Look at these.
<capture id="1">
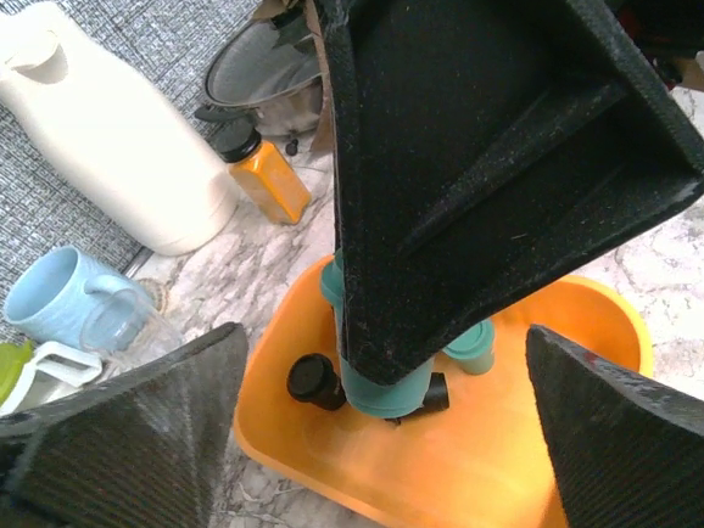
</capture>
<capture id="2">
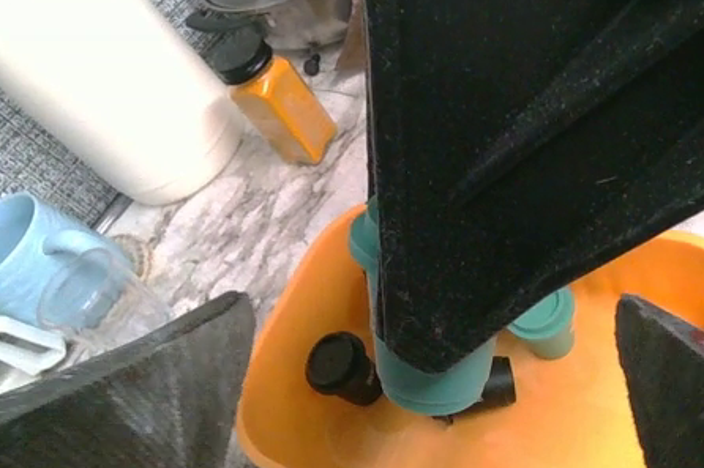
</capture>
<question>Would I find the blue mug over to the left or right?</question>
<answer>left</answer>
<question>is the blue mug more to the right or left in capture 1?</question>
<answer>left</answer>
